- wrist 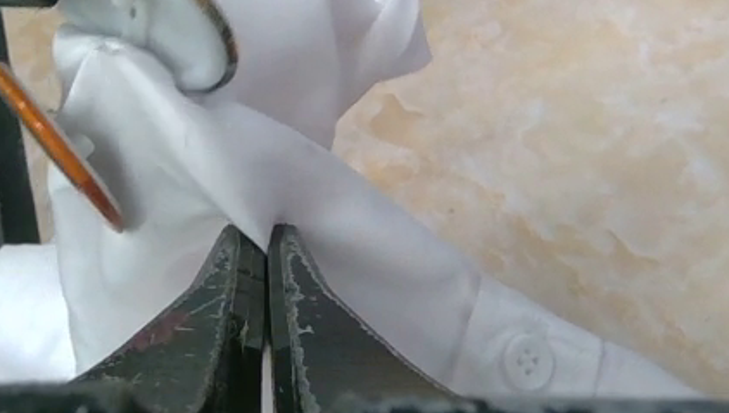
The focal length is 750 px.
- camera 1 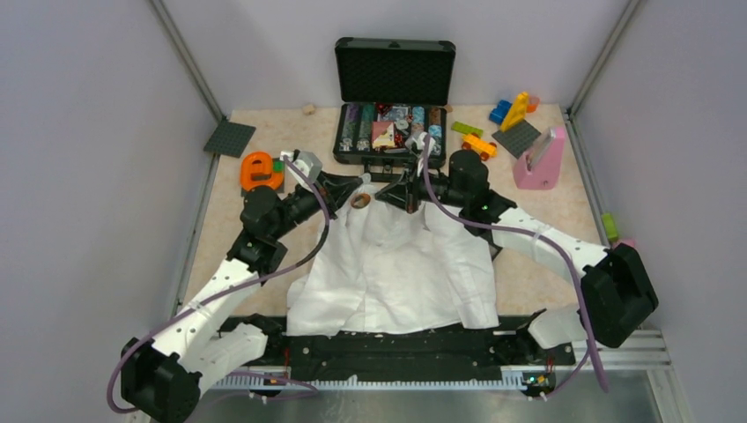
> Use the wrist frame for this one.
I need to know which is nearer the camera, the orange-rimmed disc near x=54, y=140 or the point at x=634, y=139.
orange-rimmed disc near x=54, y=140
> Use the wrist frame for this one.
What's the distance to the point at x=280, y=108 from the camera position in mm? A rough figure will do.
155
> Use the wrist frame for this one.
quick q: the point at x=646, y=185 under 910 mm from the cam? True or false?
True
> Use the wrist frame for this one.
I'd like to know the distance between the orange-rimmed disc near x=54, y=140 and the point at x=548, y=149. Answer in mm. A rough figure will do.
319
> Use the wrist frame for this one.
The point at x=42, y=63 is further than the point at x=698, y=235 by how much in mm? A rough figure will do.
199
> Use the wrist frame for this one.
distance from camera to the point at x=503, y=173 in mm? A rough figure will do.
411
